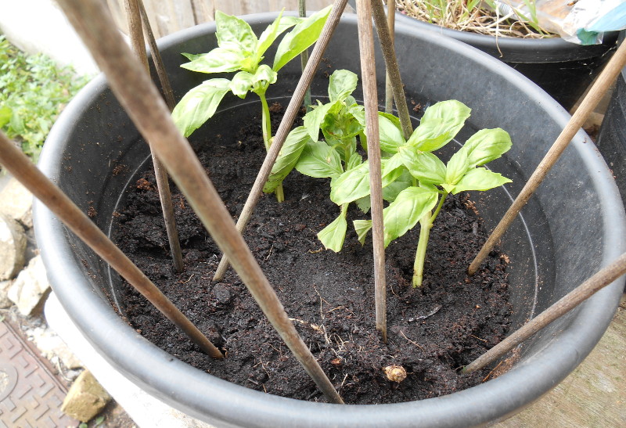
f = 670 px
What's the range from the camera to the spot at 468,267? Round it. About 0.49 m.
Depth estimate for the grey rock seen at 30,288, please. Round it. About 0.72 m.
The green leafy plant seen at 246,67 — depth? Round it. About 0.46 m.
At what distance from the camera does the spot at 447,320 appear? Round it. About 0.46 m.
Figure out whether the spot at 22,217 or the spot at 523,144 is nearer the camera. The spot at 523,144.
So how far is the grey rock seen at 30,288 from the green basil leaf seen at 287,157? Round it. About 0.39 m.
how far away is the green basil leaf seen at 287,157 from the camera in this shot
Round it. About 0.49 m.
